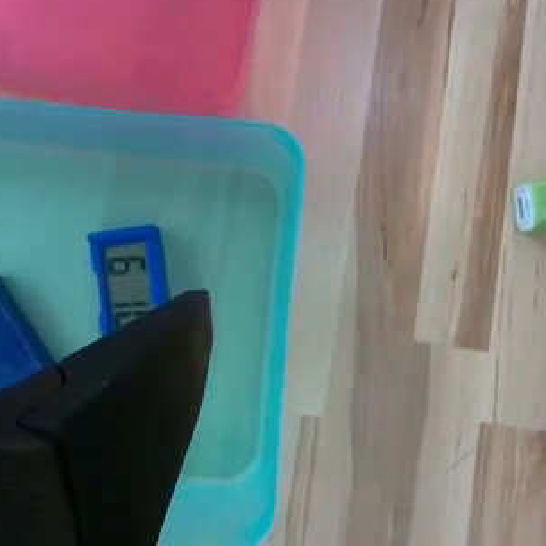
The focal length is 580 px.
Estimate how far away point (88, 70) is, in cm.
32.1
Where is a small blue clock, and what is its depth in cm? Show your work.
Pixel: (124, 274)
Endpoints: (97, 283), (164, 273)
Apparent size = √((164 - 97)² + (283 - 273)²) = 68 px
Physical size ≈ 3.4 cm
Distance from the camera = focal length × physical size / apparent size = 580 × 3.4 / 68 = 29.0 cm
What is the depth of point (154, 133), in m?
0.289
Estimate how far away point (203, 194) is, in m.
0.320
